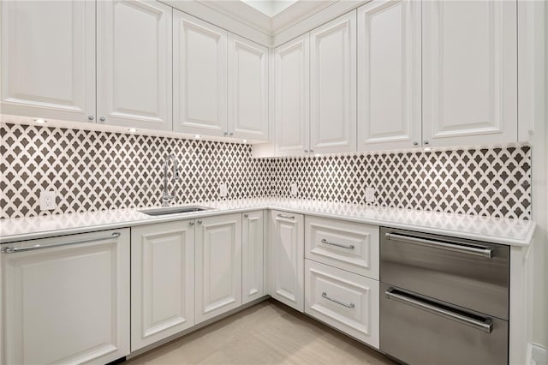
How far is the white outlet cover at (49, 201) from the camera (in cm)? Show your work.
Endpoints: (47, 190), (47, 210)
True size ≈ 13.4 cm
Size in pixels = 210 - 190 = 20 px
Focal length ≈ 280 px
Depth = focal length × true size / size in pixels = 280 × 13.4 / 20 = 187.6 cm
